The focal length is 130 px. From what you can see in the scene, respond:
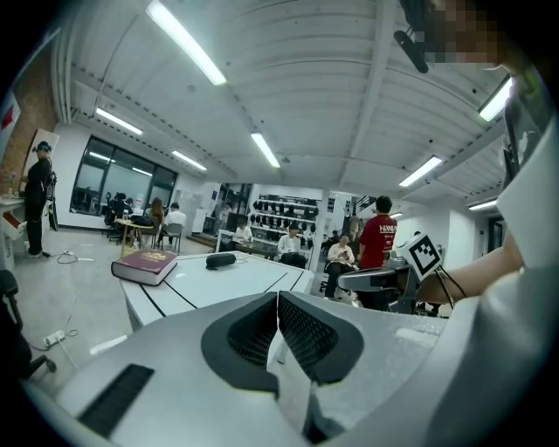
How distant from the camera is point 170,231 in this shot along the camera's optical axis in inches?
104.55

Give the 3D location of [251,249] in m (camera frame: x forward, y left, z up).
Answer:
(2.392, 0.479, -0.467)

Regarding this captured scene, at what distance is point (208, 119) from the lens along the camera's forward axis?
2.07 meters

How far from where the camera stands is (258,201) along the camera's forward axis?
3.99 m

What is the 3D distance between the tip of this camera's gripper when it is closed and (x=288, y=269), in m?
0.72

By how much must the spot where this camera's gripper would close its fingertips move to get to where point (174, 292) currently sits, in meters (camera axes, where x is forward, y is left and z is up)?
(0.184, 0.302, -0.140)

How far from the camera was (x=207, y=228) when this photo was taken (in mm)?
5382

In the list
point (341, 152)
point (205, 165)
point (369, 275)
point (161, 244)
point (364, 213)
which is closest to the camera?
point (369, 275)

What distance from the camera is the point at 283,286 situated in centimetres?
53.1

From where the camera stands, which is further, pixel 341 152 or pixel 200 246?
pixel 200 246

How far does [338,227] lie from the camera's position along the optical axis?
4.92 metres

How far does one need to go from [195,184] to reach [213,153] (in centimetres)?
214.9

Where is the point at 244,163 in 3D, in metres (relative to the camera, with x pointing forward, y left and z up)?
(3.967, 1.058, 1.951)

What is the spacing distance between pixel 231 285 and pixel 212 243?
15.239ft

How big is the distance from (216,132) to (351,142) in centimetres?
291.7

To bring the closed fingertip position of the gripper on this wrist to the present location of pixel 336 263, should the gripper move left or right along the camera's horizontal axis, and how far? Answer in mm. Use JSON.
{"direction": "right", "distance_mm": 1076}

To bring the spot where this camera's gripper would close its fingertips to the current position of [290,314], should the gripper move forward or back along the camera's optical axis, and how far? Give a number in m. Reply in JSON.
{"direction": "back", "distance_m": 0.023}

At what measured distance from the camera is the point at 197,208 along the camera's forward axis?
5.17 meters

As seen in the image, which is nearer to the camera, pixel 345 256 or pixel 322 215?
pixel 345 256

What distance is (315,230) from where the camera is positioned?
383.3 cm

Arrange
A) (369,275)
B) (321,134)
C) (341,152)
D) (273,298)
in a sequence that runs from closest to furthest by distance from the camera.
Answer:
(273,298), (369,275), (321,134), (341,152)

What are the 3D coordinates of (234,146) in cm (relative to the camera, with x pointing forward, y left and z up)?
(303.5, 112.0, 201.9)

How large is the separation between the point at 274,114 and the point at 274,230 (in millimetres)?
2863

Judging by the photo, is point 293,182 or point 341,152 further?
point 293,182

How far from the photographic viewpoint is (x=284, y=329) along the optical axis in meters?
0.09

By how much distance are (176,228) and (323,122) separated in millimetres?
3803

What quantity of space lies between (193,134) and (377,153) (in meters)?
4.22
